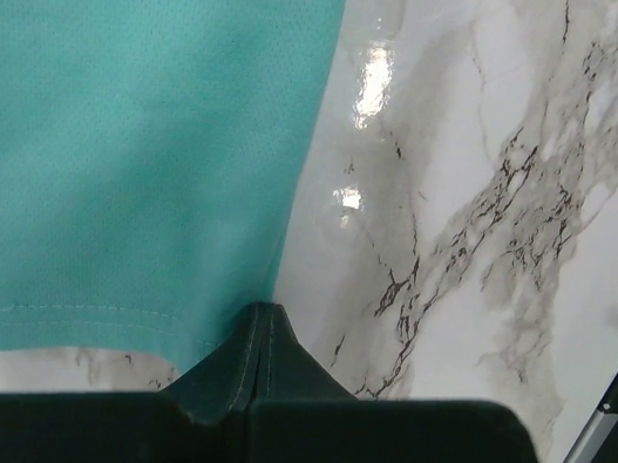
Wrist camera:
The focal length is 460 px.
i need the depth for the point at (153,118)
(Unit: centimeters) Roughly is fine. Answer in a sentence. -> Seen from the camera, the point at (153,118) lies at a depth of 12 centimeters.
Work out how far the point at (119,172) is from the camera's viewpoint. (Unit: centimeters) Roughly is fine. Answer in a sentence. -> The point at (119,172) has a depth from the camera of 12 centimeters.
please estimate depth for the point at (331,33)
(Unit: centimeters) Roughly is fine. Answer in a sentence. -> Seen from the camera, the point at (331,33) lies at a depth of 12 centimeters.
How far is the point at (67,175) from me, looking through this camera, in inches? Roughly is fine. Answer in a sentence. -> The camera sees the point at (67,175) at a depth of 5 inches.
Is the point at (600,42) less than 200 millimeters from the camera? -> yep
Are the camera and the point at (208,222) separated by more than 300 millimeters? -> nope
